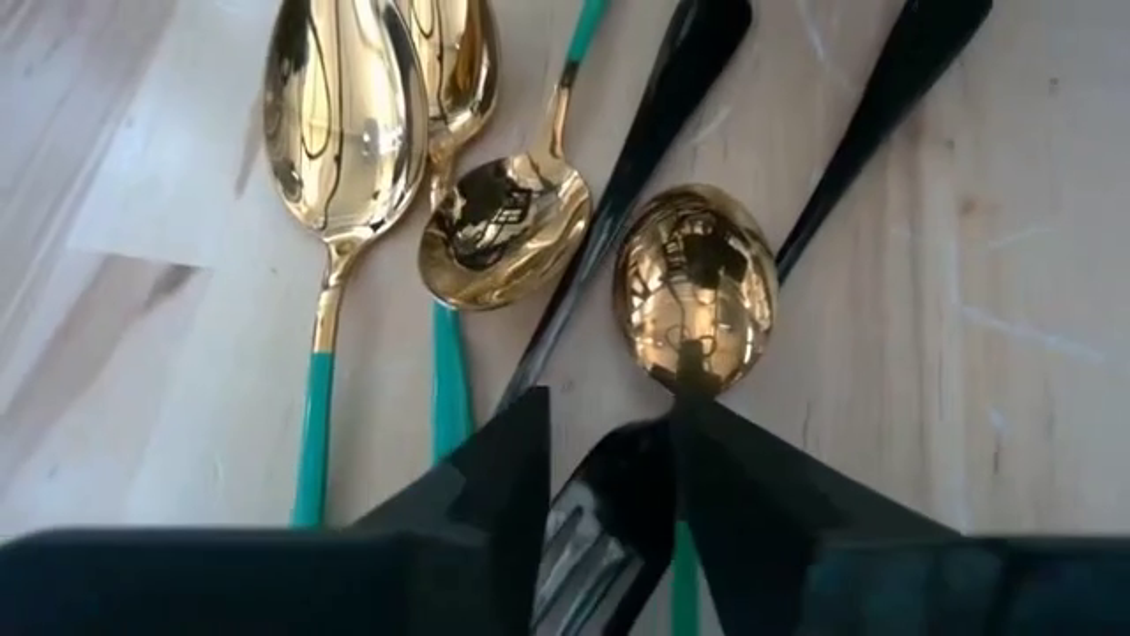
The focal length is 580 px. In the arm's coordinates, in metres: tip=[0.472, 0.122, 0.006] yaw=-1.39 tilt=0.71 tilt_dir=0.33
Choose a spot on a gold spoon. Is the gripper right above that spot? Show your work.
Gold spoon: at (694, 297)
Where the gripper would land: (620, 422)
Error right in the picture ≈ 0.016 m
Error up in the picture ≈ 0.021 m
Picture right, in the arm's axes = (cos(yaw), sin(yaw)) = (cos(-1.39), sin(-1.39)) = (0.180, -0.984)
Picture up, in the arm's axes = (-sin(yaw), cos(yaw)) = (0.984, 0.180)
Move = error right × picture right + error up × picture up = 0.016 × (0.180, -0.984) + 0.021 × (0.984, 0.180) = (0.024, -0.012) m
Target = tip + move = (0.472, 0.122) + (0.024, -0.012) = (0.496, 0.110) m
Distance to move = √(0.024² + (-0.012)²) = 0.027 m
Lined up (within 0.02 m)? 0.027 ≥ 0.02, so no
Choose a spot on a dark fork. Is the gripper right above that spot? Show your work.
Dark fork: at (657, 124)
Where the gripper would land: (620, 422)
Error right in the picture ≈ 0.012 m
Error up in the picture ≈ 0.073 m
Picture right, in the arm's axes = (cos(yaw), sin(yaw)) = (cos(-1.39), sin(-1.39)) = (0.180, -0.984)
Picture up, in the arm's axes = (-sin(yaw), cos(yaw)) = (0.984, 0.180)
Move = error right × picture right + error up × picture up = 0.012 × (0.180, -0.984) + 0.073 × (0.984, 0.180) = (0.074, 0.001) m
Target = tip + move = (0.472, 0.122) + (0.074, 0.001) = (0.546, 0.123) m
Distance to move = √(0.074² + 0.001²) = 0.074 m
Lined up (within 0.02 m)? 0.074 ≥ 0.02, so no
